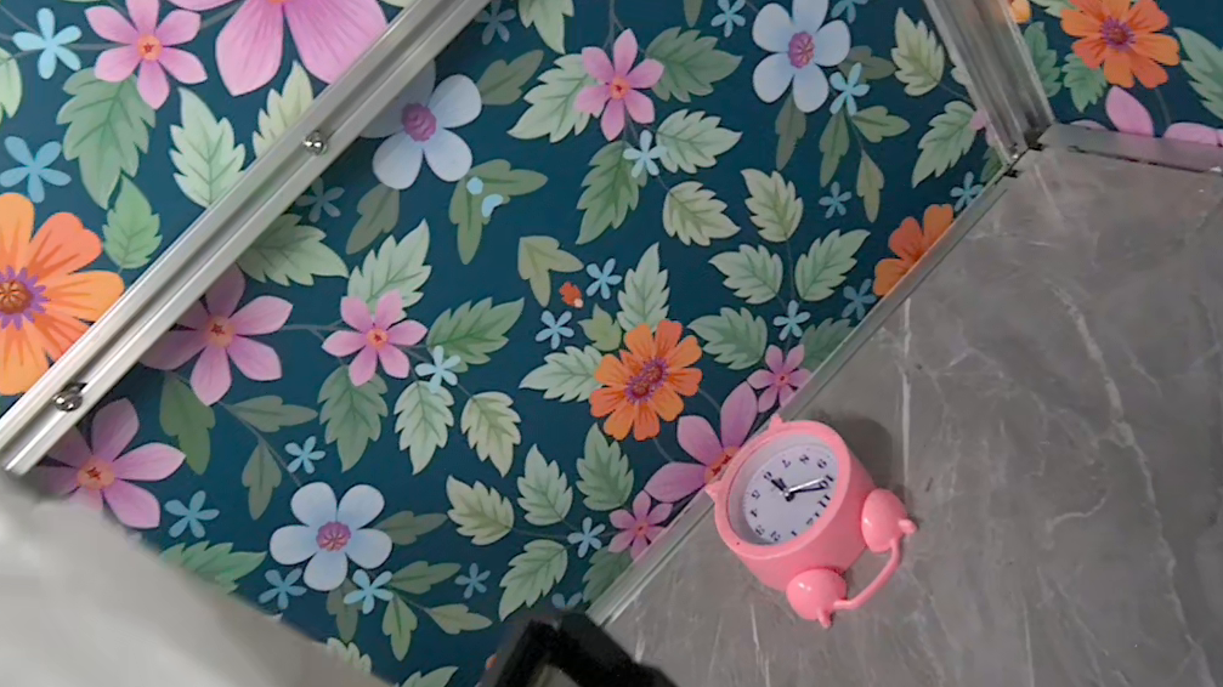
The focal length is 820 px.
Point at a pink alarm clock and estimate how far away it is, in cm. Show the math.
Location: (808, 515)
Opposite edges: (755, 574), (861, 467)
Span in pixels = √((861 − 755)² + (574 − 467)²) = 151 px
Real span ≈ 9.5 cm
Depth = focal length × real span ÷ span in pixels = 820 × 9.5 ÷ 151 = 51.6 cm
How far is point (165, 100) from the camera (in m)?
0.500
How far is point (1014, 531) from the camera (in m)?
0.485
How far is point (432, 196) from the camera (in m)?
0.574
